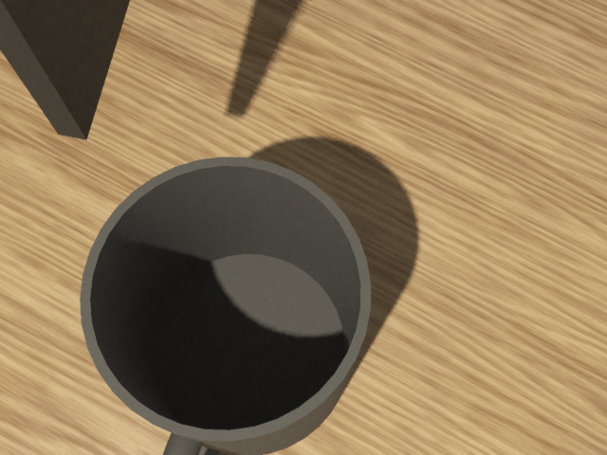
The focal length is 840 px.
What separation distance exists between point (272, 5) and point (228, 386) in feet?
0.582

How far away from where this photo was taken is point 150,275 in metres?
0.310

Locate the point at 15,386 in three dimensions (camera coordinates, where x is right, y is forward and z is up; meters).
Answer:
(-0.116, 0.340, -0.064)

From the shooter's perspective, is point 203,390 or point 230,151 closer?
point 203,390

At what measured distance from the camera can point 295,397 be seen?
33.5 cm

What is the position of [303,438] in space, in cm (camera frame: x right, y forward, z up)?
(0.0, 32.7, -8.2)

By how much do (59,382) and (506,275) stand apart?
0.190 metres

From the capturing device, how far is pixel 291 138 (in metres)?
0.373

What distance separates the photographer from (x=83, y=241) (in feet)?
1.176

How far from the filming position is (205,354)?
340 millimetres

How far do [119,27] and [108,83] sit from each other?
0.151 metres

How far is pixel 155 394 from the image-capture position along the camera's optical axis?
0.319m

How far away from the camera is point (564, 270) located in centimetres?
35.5

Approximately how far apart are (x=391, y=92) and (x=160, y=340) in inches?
5.89

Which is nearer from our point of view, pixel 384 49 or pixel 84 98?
pixel 84 98

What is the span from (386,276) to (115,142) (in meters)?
0.133

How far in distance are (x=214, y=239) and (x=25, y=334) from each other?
0.092 meters

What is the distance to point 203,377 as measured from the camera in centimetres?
33.7

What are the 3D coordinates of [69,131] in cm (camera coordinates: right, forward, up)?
(-6.2, 22.2, 2.5)

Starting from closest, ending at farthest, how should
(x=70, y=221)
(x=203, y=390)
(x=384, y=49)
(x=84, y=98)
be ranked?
(x=84, y=98)
(x=203, y=390)
(x=70, y=221)
(x=384, y=49)

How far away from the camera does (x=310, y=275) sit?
34.8 centimetres

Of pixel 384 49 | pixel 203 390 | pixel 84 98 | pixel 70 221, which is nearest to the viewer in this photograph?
pixel 84 98

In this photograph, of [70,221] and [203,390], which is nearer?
[203,390]
